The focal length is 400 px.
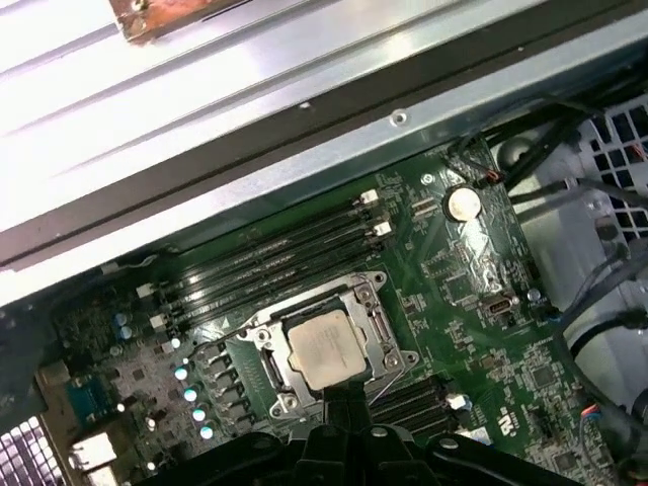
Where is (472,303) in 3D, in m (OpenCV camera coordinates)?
(0.096, 0.036, 0.256)

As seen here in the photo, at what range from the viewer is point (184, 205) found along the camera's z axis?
107 mm

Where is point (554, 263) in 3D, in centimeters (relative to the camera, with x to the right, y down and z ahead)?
(15.7, 1.1, 26.9)

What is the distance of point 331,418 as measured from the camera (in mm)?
130

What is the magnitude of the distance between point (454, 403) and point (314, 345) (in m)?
0.091

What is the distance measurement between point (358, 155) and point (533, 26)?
2.18 inches

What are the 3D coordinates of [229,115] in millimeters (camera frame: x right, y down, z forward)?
(-65, -92, 280)

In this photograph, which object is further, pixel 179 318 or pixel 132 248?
pixel 179 318

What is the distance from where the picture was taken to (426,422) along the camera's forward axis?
25.3 centimetres

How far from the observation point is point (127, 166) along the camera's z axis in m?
0.285

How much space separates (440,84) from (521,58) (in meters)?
0.022

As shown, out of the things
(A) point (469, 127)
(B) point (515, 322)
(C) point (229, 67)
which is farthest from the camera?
(C) point (229, 67)

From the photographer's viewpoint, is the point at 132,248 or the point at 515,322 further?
the point at 515,322

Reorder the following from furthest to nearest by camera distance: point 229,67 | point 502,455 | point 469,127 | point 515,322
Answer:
1. point 229,67
2. point 515,322
3. point 469,127
4. point 502,455

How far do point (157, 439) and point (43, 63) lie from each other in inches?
10.61

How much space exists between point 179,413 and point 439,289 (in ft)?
0.614

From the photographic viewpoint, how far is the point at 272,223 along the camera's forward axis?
0.835 feet

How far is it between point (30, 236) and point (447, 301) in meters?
0.221

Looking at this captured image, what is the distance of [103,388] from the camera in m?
0.261

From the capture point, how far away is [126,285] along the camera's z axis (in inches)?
10.21

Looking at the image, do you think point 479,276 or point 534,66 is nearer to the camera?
point 534,66

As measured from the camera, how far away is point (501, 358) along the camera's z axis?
25.7 centimetres

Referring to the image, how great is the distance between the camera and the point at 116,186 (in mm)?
106
